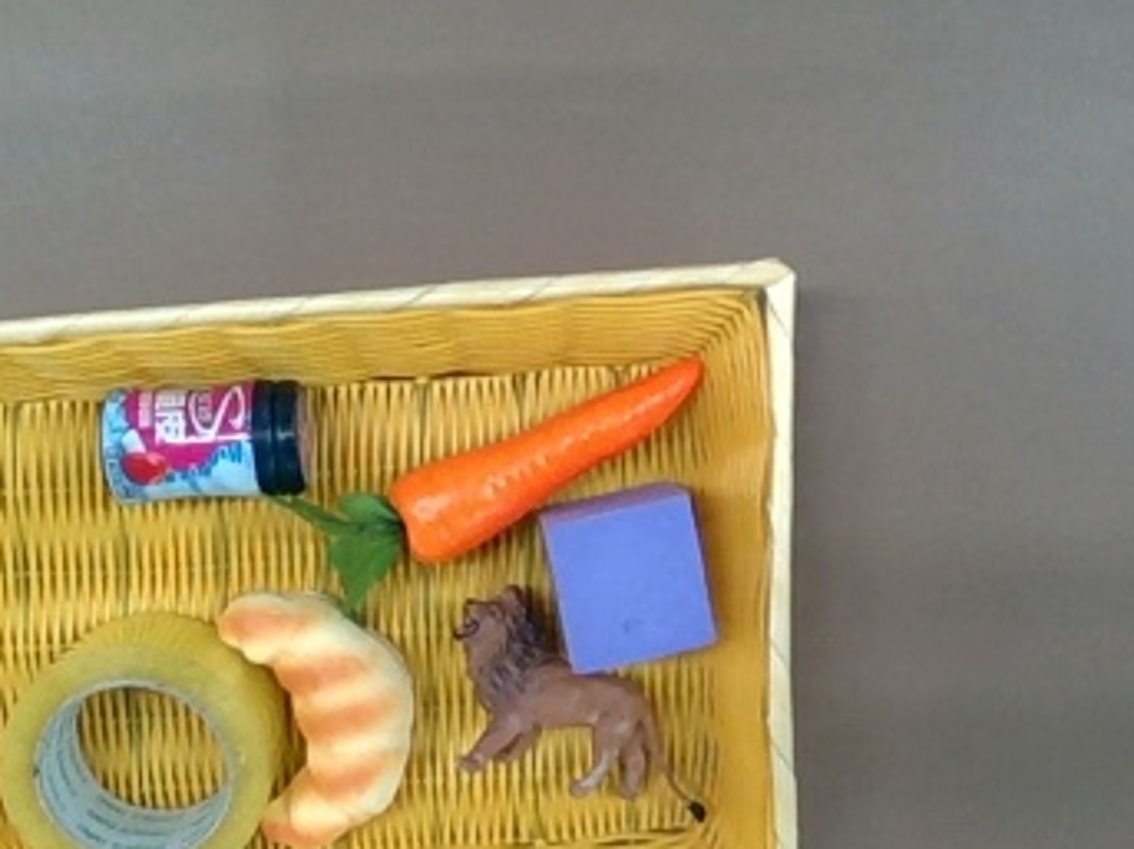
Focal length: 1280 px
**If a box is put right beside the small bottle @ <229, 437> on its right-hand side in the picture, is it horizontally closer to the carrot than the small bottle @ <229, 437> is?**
Yes.

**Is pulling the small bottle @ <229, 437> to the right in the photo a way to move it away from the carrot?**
No.

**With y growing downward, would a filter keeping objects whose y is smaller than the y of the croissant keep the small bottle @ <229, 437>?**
Yes.

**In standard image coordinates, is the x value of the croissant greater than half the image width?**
No.

